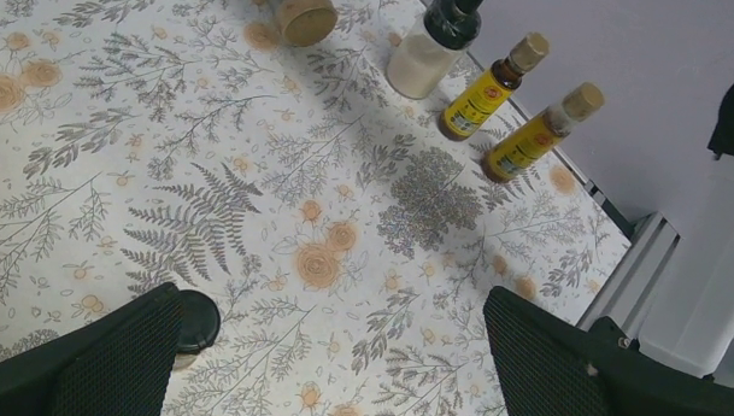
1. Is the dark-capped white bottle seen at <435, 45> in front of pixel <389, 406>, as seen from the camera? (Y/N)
N.
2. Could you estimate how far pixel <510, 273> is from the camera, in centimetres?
Approximately 58.1 centimetres.
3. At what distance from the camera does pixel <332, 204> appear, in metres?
Approximately 0.520 metres.
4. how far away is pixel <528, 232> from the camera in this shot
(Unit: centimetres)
Close to 61.8 centimetres.
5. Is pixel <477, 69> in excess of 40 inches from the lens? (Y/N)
N.
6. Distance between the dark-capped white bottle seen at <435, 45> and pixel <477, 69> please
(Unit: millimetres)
About 167 millimetres.
